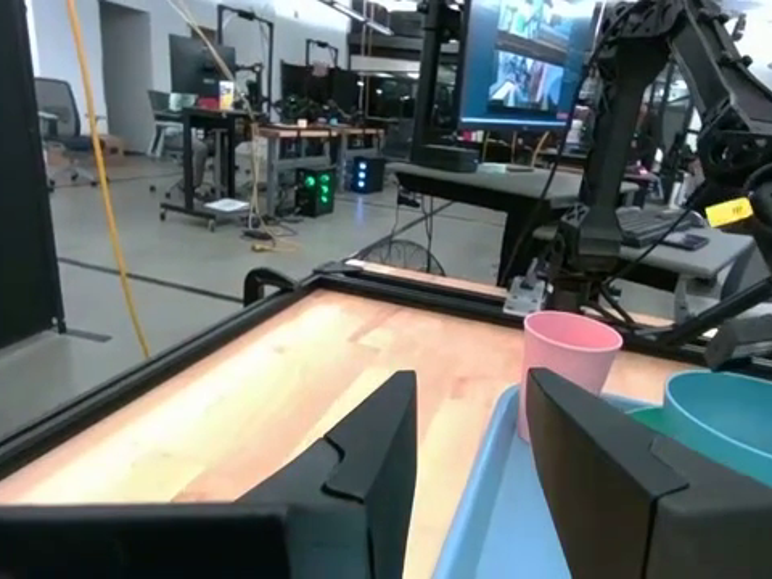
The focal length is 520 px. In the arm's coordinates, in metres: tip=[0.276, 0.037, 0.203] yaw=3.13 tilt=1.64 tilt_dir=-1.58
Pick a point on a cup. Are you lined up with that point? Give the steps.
Cup: pixel (571, 362)
Going straight down, the gripper lands: below the picture
Gap right in the picture ≈ 0.127 m
Gap up in the picture ≈ 0.287 m
Picture right, in the arm's axes = (cos(yaw), sin(yaw)) = (cos(3.13), sin(3.13)) = (-1.000, 0.012)
Picture up, in the arm's axes = (-sin(yaw), cos(yaw)) = (-0.012, -1.000)
Move = gap right · picture right + gap up · picture up = 0.127 · (-1.000, 0.012) + 0.287 · (-0.012, -1.000) = (-0.130, -0.285) m
Goal = tip + move = (0.276, 0.037) + (-0.130, -0.285) = (0.146, -0.248) m
Distance to move = √((-0.130)² + (-0.285)²) = 0.313 m
Lined up (within 0.02 m)? 0.313 ≥ 0.02, so no
